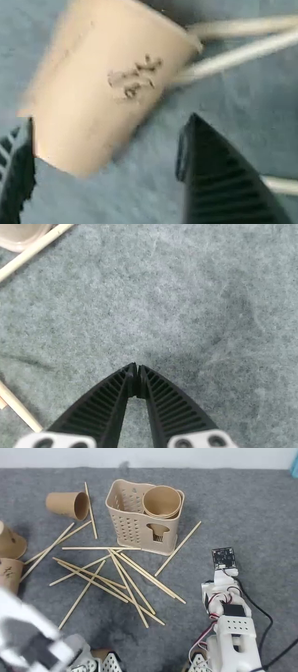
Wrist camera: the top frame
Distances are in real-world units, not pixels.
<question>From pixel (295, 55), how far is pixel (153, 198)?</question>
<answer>The segment joining pixel (295, 55) and pixel (153, 198) has a length of 107 mm.</answer>
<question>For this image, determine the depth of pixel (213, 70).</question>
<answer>The depth of pixel (213, 70) is 256 mm.</answer>
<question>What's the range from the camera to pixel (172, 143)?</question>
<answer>The estimated depth of pixel (172, 143) from the camera is 255 mm.</answer>
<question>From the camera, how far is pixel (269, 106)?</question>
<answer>From where the picture was taken, pixel (269, 106) is about 256 mm away.</answer>
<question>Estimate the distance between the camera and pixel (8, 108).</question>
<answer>The camera's distance to pixel (8, 108) comes out to 257 mm.</answer>
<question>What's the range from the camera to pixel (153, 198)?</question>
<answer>Relative to the camera, pixel (153, 198) sits at a depth of 254 mm.</answer>
